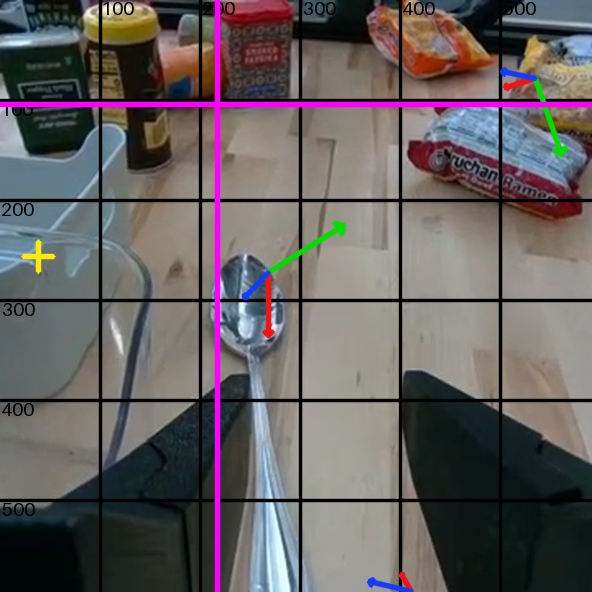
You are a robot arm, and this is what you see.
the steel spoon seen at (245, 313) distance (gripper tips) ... 7 inches
